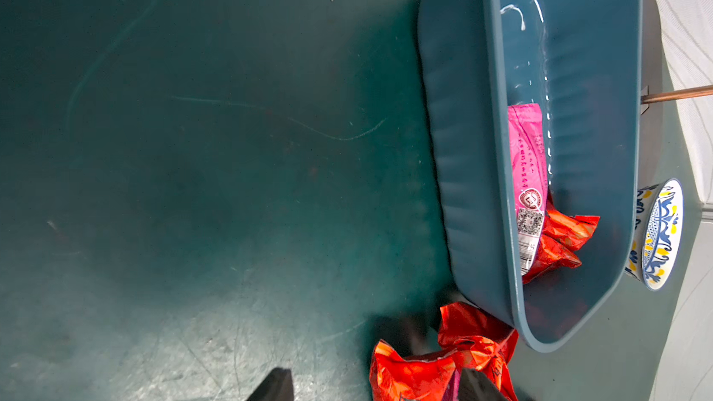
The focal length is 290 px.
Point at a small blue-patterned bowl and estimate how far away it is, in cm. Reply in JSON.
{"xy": [665, 216], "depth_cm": 35.1}
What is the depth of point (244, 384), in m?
0.146
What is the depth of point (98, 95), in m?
0.105
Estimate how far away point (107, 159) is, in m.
0.108
